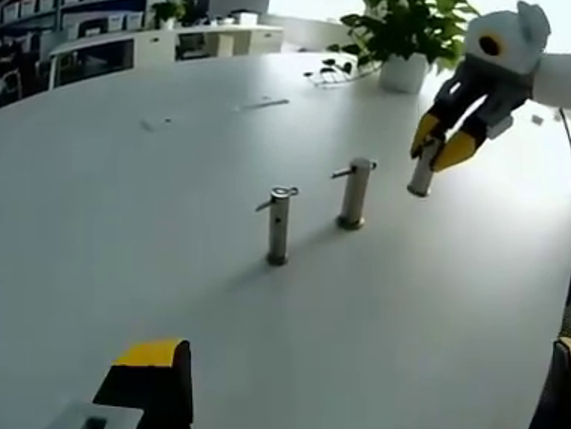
Question: Estimate the real-world distance between the surface at (259, 179) and the surface at (138, 247). In millimetres, please.
Answer: ~157 millimeters

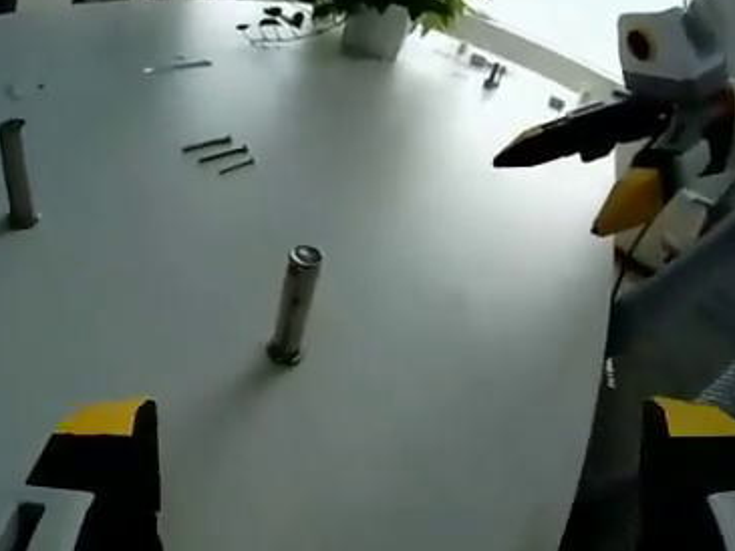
Question: Estimate the real-world distance between the surface at (464, 411) and the surface at (558, 21). In millimetres, please.
Answer: ~2495 millimeters

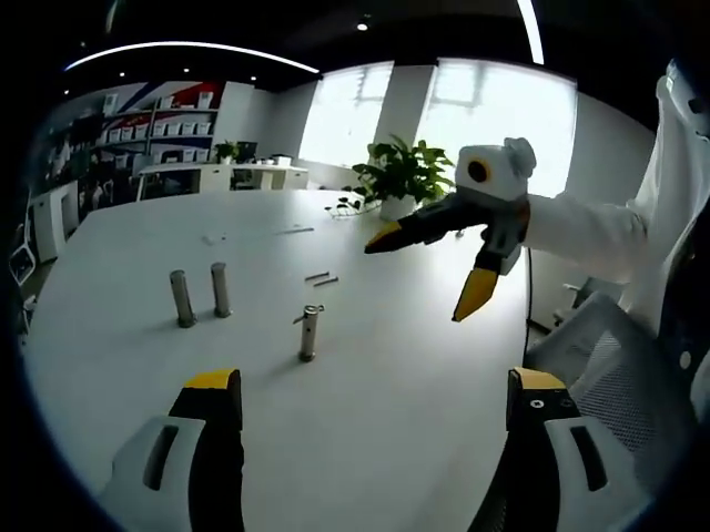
Question: Estimate the real-world distance between the surface at (194, 149) and the surface at (556, 367). In millimetres, please.
Answer: ~5721 millimeters

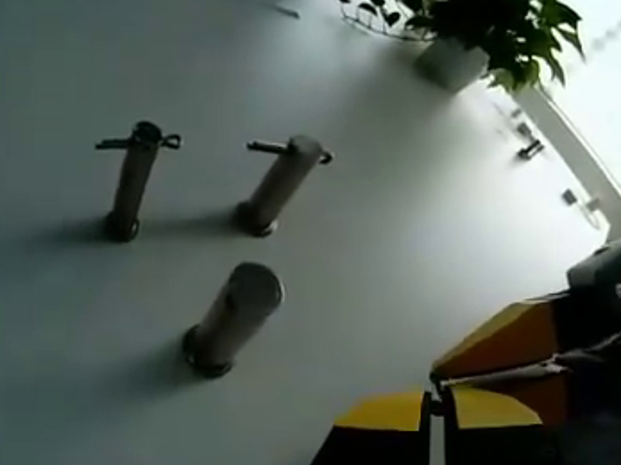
Question: Estimate the real-world distance between the surface at (403, 428) and the surface at (428, 265). In millimetres, please.
Answer: ~242 millimeters

